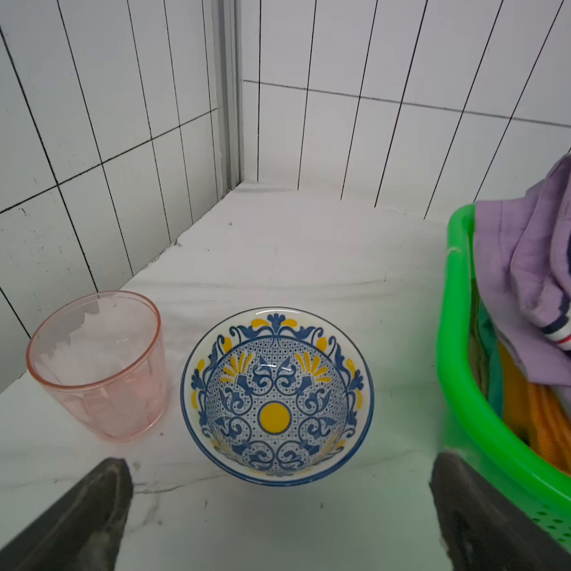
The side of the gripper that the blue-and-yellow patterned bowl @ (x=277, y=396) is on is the right.
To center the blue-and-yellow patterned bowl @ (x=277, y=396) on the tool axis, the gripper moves 1 centimetre to the right and 9 centimetres down.
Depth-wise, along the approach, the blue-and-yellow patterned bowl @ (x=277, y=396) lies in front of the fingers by 11 centimetres.
